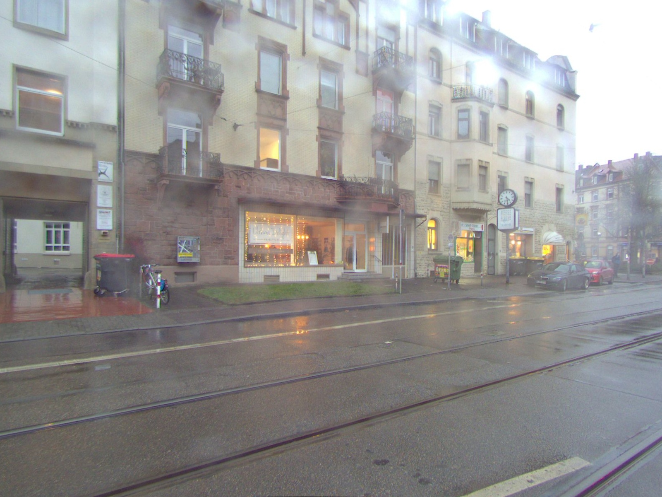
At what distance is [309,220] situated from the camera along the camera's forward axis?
24036 mm

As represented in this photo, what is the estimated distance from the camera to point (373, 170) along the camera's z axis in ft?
90.3

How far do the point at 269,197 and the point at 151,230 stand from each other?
5.14m

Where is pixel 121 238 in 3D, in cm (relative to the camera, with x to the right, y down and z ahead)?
(-790, -37, 1495)

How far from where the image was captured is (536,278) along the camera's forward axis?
22396 millimetres

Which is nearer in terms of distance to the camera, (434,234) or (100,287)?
(100,287)

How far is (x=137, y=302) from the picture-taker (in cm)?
1245

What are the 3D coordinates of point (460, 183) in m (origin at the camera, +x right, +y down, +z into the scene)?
(8.38, -4.07, 27.00)

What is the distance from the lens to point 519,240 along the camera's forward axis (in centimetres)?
3416

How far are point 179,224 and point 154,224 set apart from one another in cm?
99

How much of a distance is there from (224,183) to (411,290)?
9067mm

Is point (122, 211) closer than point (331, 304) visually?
No

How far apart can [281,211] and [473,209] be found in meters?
14.5

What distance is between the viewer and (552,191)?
3586 cm

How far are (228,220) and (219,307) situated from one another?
24.6 feet

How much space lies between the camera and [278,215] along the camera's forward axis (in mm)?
20615

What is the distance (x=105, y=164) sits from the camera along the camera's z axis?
1453 centimetres

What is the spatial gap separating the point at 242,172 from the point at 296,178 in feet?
9.61

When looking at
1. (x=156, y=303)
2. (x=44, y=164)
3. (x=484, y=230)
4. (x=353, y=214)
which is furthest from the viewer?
(x=484, y=230)

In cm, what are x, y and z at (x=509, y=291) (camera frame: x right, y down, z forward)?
(813, 190, 1904)

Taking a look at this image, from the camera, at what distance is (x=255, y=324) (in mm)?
18353

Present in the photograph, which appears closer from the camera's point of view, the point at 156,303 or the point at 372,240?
the point at 156,303

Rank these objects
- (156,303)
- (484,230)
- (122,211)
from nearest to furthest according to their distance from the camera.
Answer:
(156,303) → (122,211) → (484,230)
